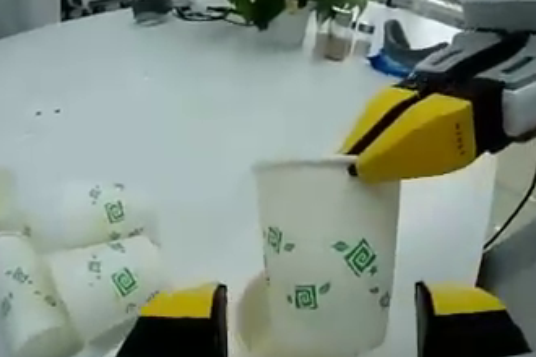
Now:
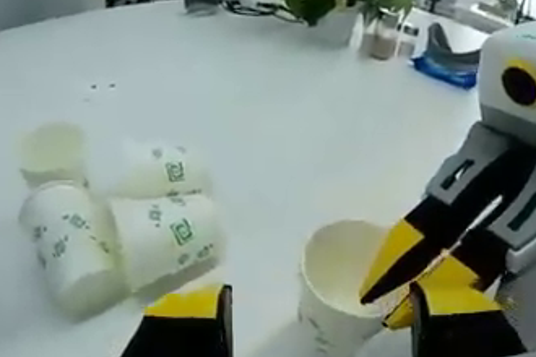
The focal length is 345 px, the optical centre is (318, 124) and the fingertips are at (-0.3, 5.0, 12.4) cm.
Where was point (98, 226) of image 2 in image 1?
[41, 279]
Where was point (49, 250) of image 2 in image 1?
out of view
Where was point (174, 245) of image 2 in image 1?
[118, 297]
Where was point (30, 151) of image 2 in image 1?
out of view
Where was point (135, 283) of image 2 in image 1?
[86, 335]
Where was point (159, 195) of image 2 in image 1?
[100, 240]
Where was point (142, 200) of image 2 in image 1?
[82, 248]
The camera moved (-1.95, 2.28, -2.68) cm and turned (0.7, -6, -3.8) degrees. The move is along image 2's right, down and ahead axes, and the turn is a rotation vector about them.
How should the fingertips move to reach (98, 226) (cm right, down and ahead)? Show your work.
In image 1: (41, 279)
Lens distortion: too large to triangulate
Estimated depth ≈ 21.3 cm
Right of the camera ≈ -16.6 cm
Down from the camera ≈ 7.7 cm
Offset = (right, down, depth) − fingertips = (-16.6, 7.7, 21.3) − (-0.3, 5.0, 12.4) = (-16.3, 2.7, 8.9) cm
Between the fingers? no
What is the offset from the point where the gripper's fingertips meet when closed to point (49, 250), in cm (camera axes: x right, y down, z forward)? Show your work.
In image 1: out of view, so can't triangulate
Estimated depth ≈ 17.4 cm
Right of the camera ≈ -18.8 cm
Down from the camera ≈ 8.8 cm
Offset = (right, down, depth) − fingertips = (-18.8, 8.8, 17.4) − (-0.3, 5.0, 12.4) = (-18.5, 3.8, 5.0) cm
Between the fingers? no
